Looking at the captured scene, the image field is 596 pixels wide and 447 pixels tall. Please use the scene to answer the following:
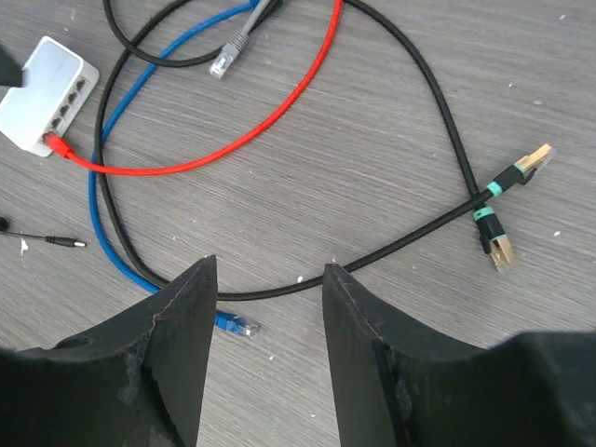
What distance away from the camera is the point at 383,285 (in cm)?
29.0

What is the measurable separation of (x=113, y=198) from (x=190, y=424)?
0.980 ft

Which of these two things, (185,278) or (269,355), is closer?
(185,278)

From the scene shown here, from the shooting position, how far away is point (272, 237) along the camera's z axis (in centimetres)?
31.5

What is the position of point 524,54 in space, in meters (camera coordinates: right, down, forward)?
(0.160, -0.120, 0.293)

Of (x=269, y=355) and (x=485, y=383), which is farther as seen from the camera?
(x=269, y=355)

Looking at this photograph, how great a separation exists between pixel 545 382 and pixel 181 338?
0.078 meters

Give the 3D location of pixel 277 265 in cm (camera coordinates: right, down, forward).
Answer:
(-1.7, 3.3, 31.1)

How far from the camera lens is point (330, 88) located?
12.77 inches

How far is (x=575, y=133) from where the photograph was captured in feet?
0.908

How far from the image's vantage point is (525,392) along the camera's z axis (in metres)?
0.035

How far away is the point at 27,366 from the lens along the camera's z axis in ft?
0.131

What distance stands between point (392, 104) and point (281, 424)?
25.1 cm

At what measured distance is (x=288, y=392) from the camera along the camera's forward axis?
293 mm

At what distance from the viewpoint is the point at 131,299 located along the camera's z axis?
1.103ft

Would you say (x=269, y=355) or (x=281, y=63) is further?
(x=281, y=63)

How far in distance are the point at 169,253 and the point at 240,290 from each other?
0.071 metres
